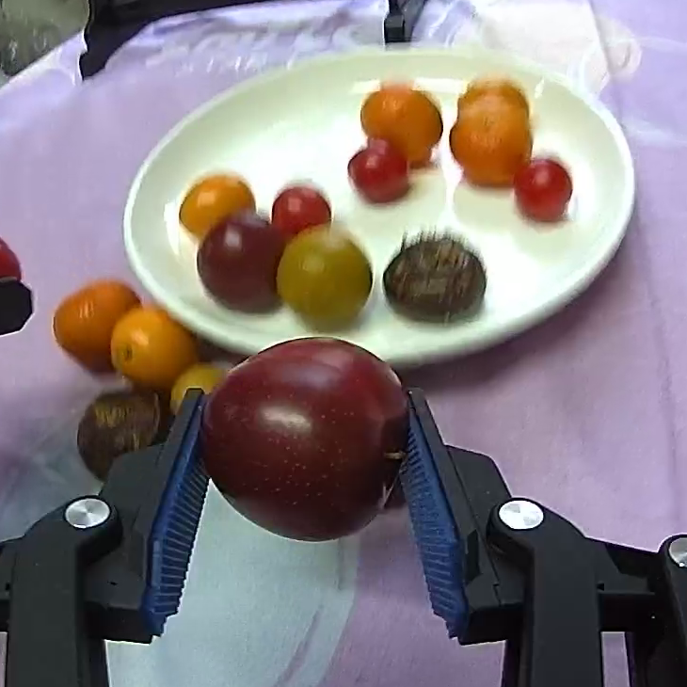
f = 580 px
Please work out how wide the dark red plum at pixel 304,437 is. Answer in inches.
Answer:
Probably around 1.4 inches.
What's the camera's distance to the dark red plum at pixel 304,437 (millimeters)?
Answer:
96 millimeters or so.
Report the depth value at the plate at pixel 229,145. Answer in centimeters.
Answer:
35.7 centimeters from the camera.
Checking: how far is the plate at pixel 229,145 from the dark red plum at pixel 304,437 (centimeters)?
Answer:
approx 28.4 centimeters
